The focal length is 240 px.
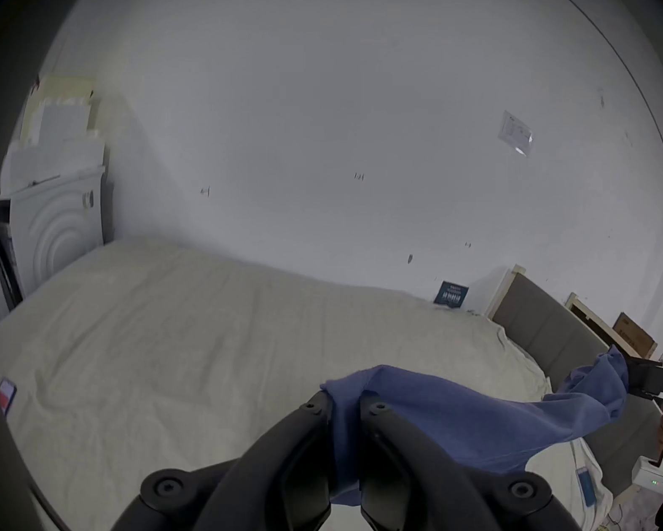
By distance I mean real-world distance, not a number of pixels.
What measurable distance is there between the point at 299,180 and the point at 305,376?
0.75m

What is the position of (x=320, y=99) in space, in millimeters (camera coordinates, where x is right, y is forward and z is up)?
(-54, 820, 668)

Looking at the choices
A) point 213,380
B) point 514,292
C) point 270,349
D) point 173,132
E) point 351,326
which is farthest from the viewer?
point 514,292

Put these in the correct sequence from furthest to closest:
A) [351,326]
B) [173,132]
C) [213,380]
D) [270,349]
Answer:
1. [173,132]
2. [351,326]
3. [270,349]
4. [213,380]

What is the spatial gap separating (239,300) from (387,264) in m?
0.67

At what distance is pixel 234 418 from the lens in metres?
0.38

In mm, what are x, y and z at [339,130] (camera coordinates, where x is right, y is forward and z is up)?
(25, 873, 544)

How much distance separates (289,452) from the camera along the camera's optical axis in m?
0.06

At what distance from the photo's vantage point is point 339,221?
3.339ft

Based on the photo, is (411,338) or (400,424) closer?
(400,424)

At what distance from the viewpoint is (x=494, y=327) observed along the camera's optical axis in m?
0.97

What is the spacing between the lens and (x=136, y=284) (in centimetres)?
63.9

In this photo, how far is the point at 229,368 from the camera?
48.6 cm

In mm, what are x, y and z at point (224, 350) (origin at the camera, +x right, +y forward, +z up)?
(-268, 529, -204)

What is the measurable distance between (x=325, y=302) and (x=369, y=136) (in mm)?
688

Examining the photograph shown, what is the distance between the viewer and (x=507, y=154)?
2.876 ft

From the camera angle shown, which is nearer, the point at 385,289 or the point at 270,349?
the point at 270,349

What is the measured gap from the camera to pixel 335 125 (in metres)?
0.86

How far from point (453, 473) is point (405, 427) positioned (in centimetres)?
2.8

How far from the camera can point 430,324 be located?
0.91 metres

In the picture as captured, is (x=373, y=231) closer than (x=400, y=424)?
No

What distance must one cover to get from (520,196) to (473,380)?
3.166 feet

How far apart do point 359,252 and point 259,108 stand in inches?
30.20
